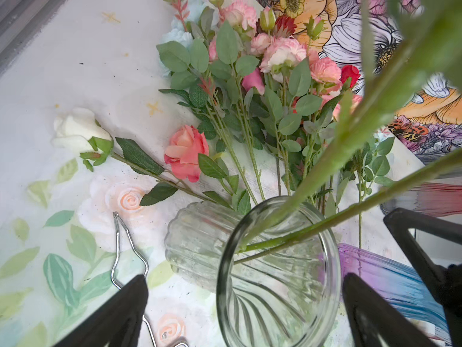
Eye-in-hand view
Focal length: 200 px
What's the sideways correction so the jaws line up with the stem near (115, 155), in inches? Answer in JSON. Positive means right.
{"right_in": -6.6}
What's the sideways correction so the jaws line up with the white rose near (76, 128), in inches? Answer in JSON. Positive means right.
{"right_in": -7.3}
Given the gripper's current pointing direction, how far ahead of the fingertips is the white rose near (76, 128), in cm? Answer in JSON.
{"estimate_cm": 15.1}
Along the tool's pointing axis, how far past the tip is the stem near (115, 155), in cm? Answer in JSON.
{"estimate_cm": 17.6}
